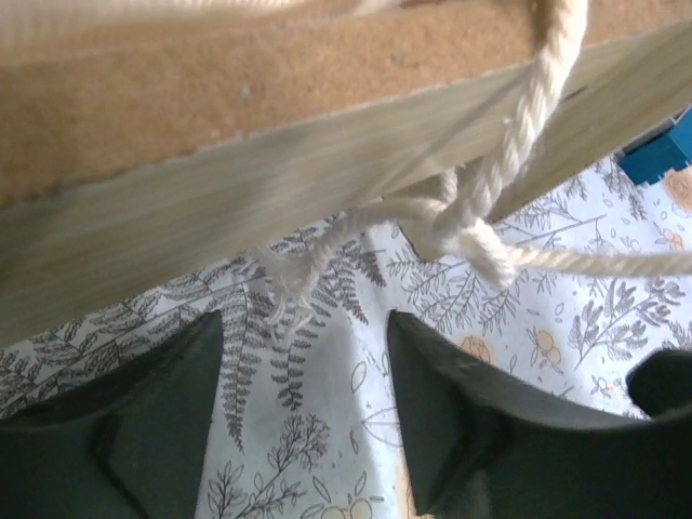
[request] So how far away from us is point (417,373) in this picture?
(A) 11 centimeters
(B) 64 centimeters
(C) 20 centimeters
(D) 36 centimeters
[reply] A
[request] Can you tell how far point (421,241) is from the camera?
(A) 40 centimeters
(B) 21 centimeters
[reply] B
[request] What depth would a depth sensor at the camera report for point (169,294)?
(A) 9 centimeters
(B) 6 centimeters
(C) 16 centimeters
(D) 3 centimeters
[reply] C
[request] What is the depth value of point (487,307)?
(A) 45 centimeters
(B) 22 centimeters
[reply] B
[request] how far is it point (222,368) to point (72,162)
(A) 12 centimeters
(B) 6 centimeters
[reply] A
